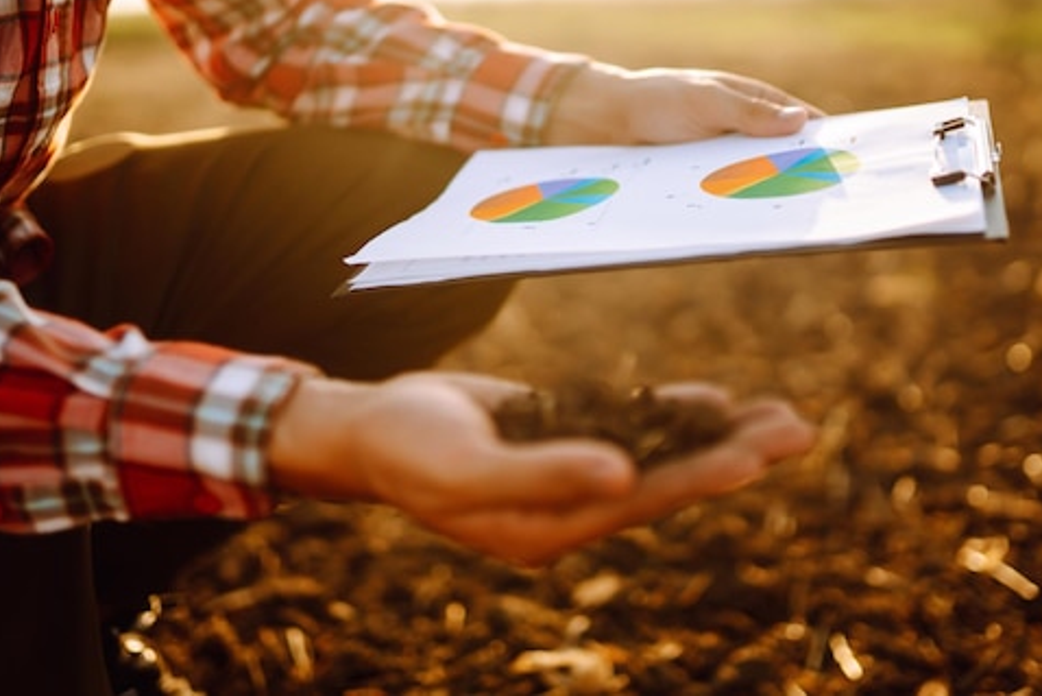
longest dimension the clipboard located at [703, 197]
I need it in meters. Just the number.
0.290

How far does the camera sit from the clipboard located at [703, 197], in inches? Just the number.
34.7

